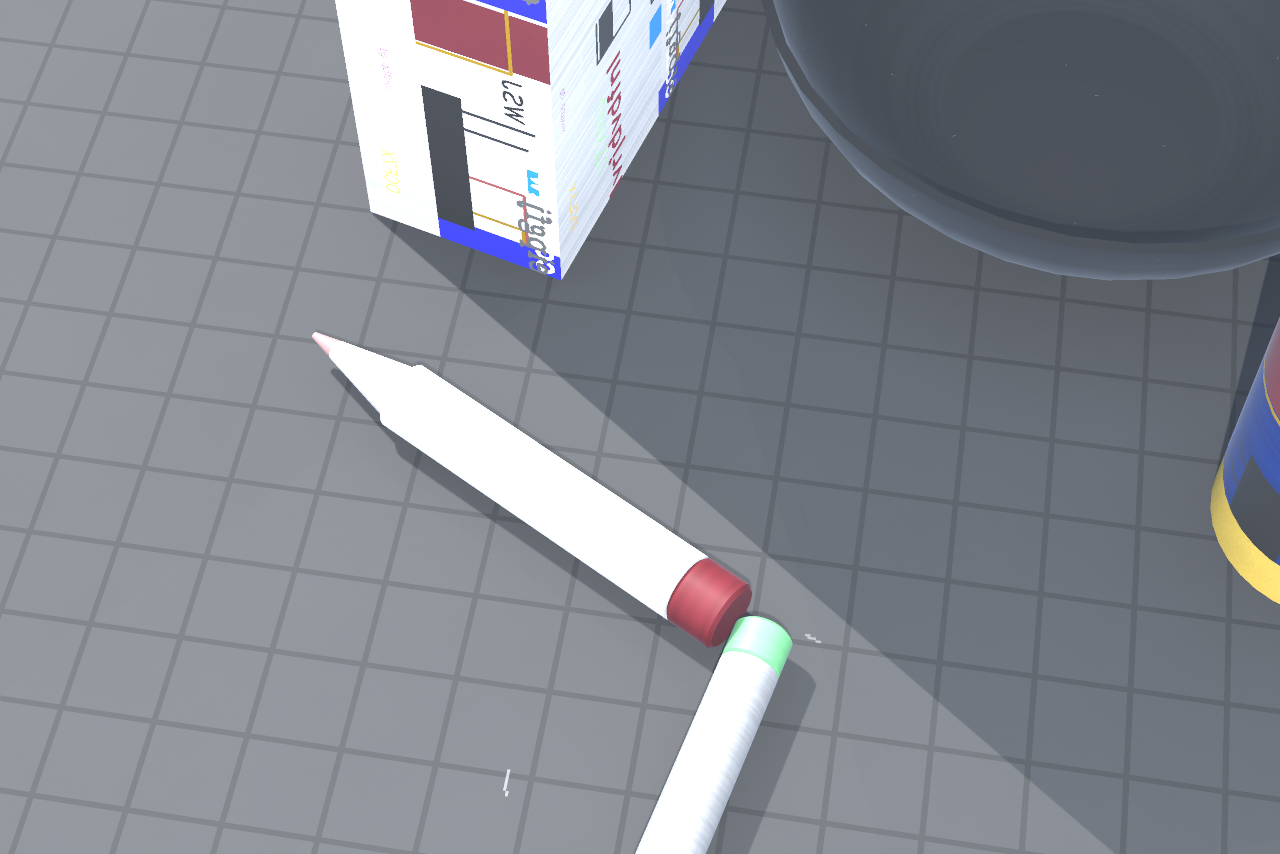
1. Quick check: how far is the marker at pixel 549,494 from point 524,259?
around 8.5 cm
2. I'm wondering how far point 899,134 is from point 565,30.
around 12.7 cm
3. Point 267,387 is less than 80 cm from camera, true?
yes
4. Camera distance of point 709,697?
around 51.8 cm
